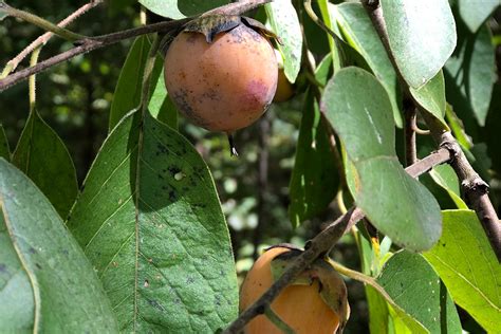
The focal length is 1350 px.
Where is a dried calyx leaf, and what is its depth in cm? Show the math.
Location: (224, 25)
Endpoints: (185, 24), (277, 36)
Size in the image = sqrt((277 - 185)**2 + (36 - 24)**2) = 93 px
Physical size ~ 2.9 cm
Distance = focal length * physical size / size in the image = 1350 * 2.9 / 93 = 42.1 cm
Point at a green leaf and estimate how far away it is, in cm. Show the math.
Location: (156, 230)
Endpoints: (121, 123), (188, 330)
Size in the image = sqrt((188 - 121)**2 + (330 - 123)**2) = 218 px
Physical size ~ 7.1 cm
Distance = focal length * physical size / size in the image = 1350 * 7.1 / 218 = 44.0 cm
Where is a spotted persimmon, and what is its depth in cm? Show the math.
Location: (222, 75)
Endpoints: (165, 80), (277, 70)
Size in the image = sqrt((277 - 165)**2 + (80 - 70)**2) = 112 px
Physical size ~ 3.5 cm
Distance = focal length * physical size / size in the image = 1350 * 3.5 / 112 = 42.2 cm
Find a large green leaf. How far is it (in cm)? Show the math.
Location: (379, 161)
Endpoints: (339, 72), (420, 249)
Size in the image = sqrt((420 - 339)**2 + (249 - 72)**2) = 195 px
Physical size ~ 5.3 cm
Distance = focal length * physical size / size in the image = 1350 * 5.3 / 195 = 36.7 cm
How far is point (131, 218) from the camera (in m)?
0.440
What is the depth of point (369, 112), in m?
0.372
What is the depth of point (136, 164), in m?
0.453
